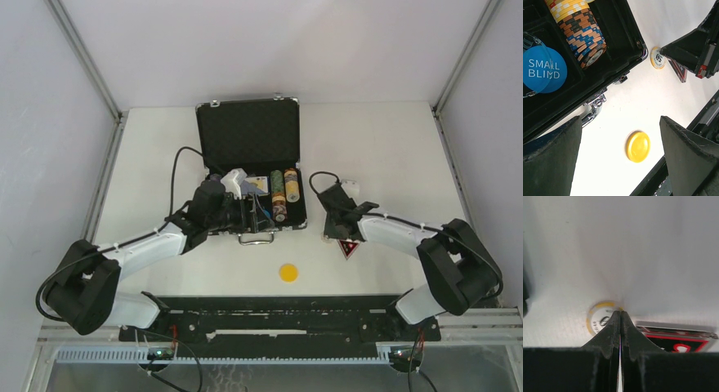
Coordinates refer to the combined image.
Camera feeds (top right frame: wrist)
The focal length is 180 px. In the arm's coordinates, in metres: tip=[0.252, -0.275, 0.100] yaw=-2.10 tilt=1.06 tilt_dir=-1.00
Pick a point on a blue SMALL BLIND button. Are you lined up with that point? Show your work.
Blue SMALL BLIND button: at (544, 70)
Going straight down, the gripper lands at: (575, 113)
Offset right in the image ≈ -0.043 m
Offset up in the image ≈ 0.048 m
Image right, in the arm's axes = (cos(yaw), sin(yaw)) = (cos(-2.10), sin(-2.10)) = (-0.505, -0.863)
Image up, in the arm's axes = (-sin(yaw), cos(yaw)) = (0.863, -0.505)
Move = offset right * image right + offset up * image up = -0.043 * (-0.505, -0.863) + 0.048 * (0.863, -0.505) = (0.063, 0.013) m
Goal = tip + move = (0.252, -0.275) + (0.063, 0.013) = (0.315, -0.262) m
Length of the move = sqrt(0.063^2 + 0.013^2) = 0.064 m
Lined up (within 0.02 m)? 0.064 >= 0.02, so no
